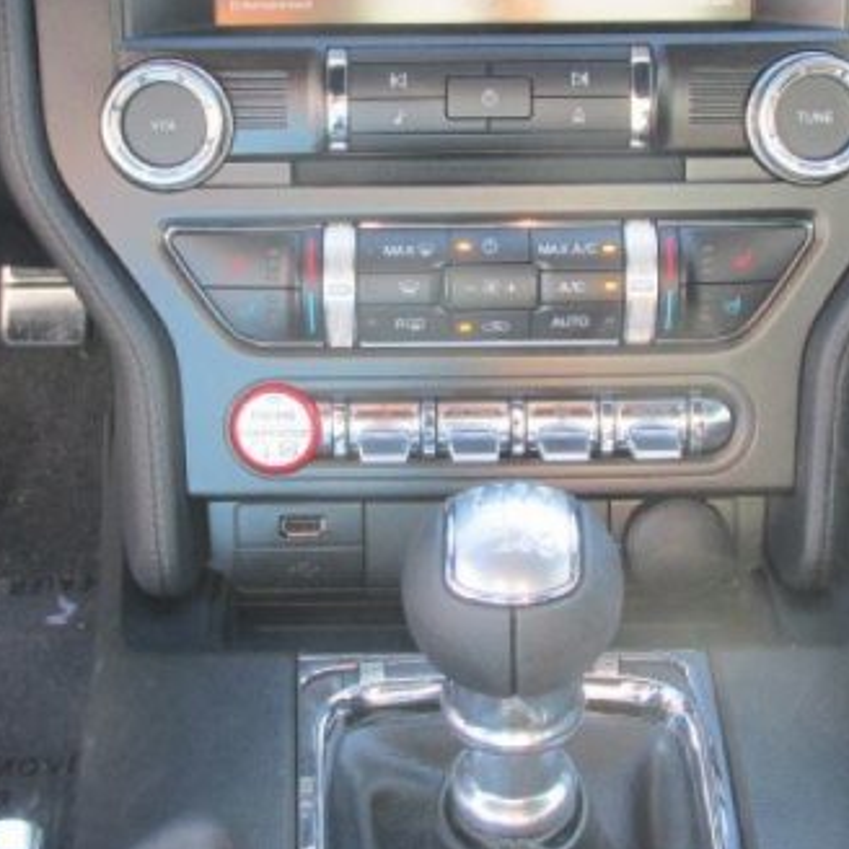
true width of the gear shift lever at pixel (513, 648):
2.0 inches
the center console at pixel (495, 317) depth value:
40.4 inches
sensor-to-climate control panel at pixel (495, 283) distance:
40.3 inches
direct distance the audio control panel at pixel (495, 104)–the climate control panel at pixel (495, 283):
2.1 inches
